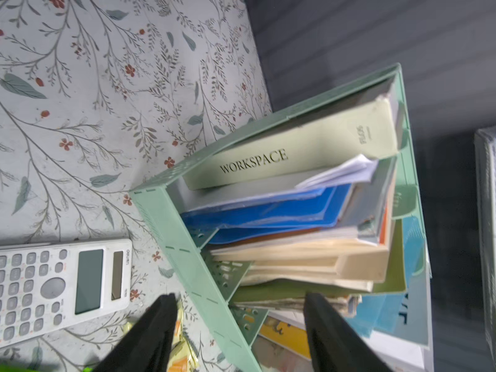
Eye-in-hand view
### Quick one: depth of the white calculator at (15, 292)? I need it in millimetres.
It's about 184 mm away.

### Is the white calculator at (15, 292) right of the gripper or left of it?
My answer: left.

### Along the line the hand is pointing, how far ahead of the fingertips does the mint green file organiser at (210, 279) lie? I need it in millimetres.
Roughly 114 mm.

### What's the sideways correction so the jaws line up with the mint green file organiser at (210, 279)? I need it in millimetres.
Best guess: 33 mm to the left.

